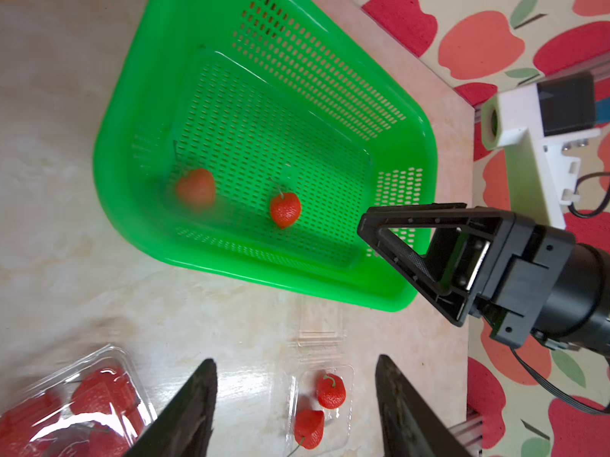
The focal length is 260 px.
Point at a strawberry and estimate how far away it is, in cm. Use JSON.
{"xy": [331, 389], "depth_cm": 33.7}
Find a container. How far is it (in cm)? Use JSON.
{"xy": [85, 411], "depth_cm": 20.3}
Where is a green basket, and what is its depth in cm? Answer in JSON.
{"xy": [252, 96], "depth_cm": 31.9}
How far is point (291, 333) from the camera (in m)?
0.342
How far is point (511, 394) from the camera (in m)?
0.570
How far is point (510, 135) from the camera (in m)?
0.169
